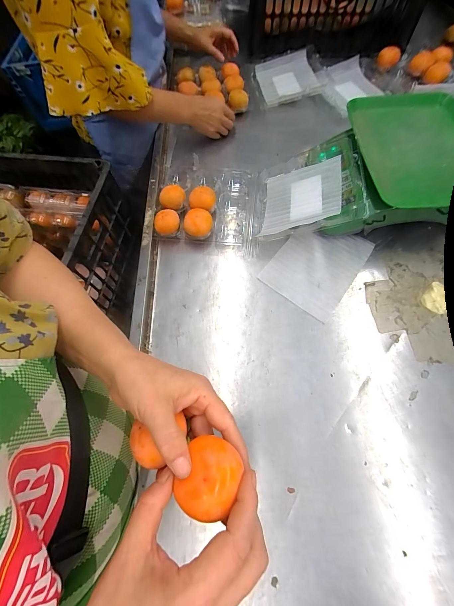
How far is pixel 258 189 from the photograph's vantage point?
578 millimetres

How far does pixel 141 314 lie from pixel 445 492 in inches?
20.97

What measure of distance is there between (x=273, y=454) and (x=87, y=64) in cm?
73.7

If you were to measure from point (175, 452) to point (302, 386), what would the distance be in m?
0.289

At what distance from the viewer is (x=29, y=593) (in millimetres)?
162

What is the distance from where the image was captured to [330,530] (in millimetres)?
348

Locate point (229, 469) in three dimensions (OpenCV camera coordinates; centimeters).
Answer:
(0.2, 12.0, 18.7)

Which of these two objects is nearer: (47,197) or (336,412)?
(336,412)

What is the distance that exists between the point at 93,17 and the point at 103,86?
0.296 feet

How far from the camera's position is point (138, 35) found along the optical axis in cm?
63.0

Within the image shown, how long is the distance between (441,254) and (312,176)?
29.9 cm

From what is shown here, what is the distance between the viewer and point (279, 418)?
0.406 meters

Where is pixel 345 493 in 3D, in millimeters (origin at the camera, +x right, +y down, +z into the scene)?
(167, 268, 364)

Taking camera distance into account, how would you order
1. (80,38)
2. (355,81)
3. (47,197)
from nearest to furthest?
(80,38), (47,197), (355,81)

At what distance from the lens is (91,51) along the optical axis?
0.457m

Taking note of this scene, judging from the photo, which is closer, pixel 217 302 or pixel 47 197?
pixel 217 302

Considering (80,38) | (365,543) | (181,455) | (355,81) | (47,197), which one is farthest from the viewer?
(355,81)

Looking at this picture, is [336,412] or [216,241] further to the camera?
[216,241]

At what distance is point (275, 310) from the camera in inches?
18.88

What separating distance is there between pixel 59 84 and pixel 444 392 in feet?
2.765

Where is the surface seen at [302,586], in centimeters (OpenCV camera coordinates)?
(9.6, 35.8, 32.7)

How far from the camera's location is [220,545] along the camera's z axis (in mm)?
161

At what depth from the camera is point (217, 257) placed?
536mm
